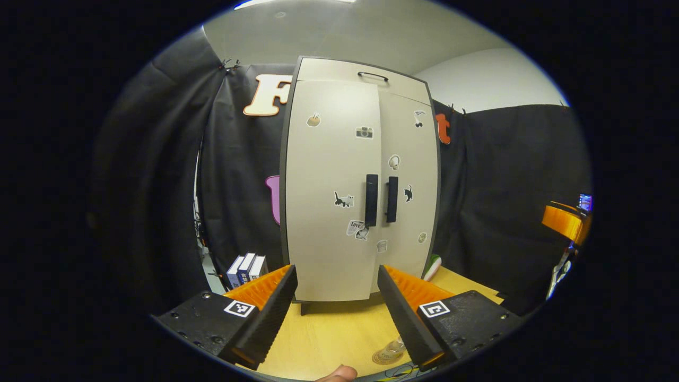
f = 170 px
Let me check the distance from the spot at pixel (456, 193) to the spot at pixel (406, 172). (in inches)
About 33.5 in.

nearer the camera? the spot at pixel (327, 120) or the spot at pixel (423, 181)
The spot at pixel (327, 120) is nearer the lens.

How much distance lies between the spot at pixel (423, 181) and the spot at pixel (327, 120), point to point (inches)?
13.9 in or so.

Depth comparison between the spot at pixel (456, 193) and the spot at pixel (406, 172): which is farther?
Farther: the spot at pixel (456, 193)

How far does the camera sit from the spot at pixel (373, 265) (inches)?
The depth is 17.2 in.

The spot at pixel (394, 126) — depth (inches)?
The spot at pixel (394, 126) sits about 17.6 in away.

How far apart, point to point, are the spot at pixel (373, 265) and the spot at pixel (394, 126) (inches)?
About 18.3 in apart.

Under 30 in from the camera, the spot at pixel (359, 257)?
yes

